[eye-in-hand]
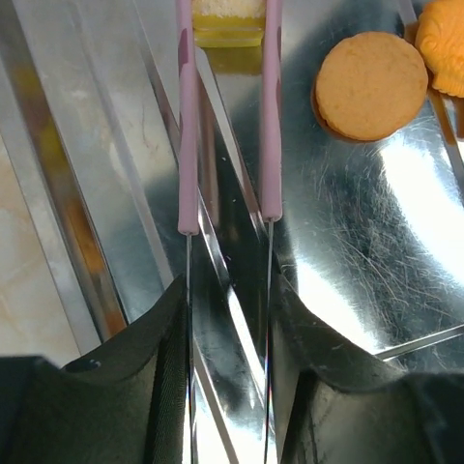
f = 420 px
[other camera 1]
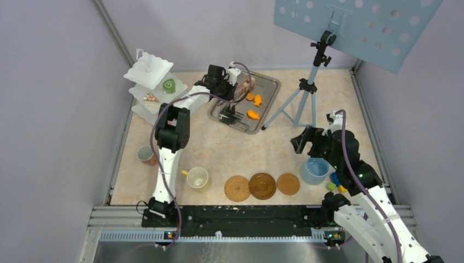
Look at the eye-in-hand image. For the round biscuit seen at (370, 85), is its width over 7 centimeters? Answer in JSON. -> {"estimate": false}
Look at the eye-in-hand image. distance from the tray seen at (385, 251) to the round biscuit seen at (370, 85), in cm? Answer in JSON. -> {"estimate_cm": 6.7}
